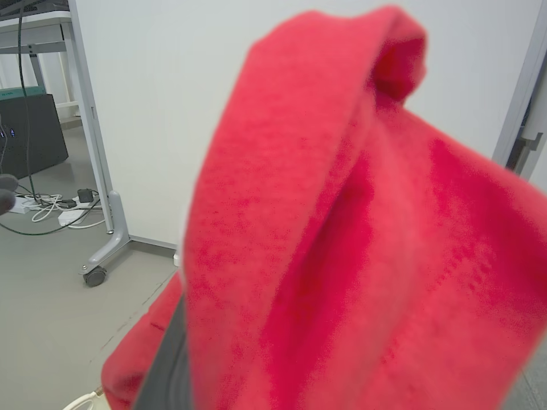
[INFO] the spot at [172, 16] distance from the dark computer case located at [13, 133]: 156.1 cm
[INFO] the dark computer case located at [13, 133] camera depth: 143.5 cm
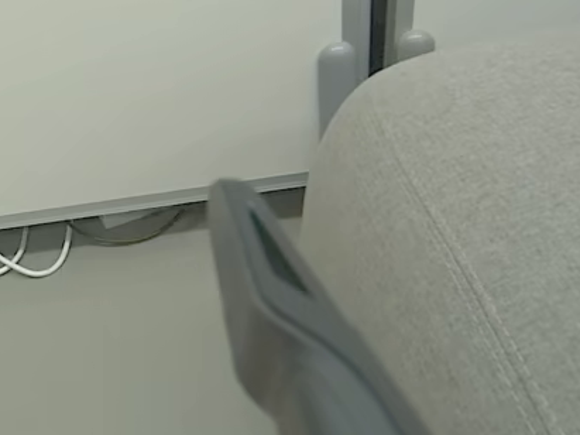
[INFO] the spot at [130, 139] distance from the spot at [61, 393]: 29.0 cm
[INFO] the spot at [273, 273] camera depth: 9.0 cm
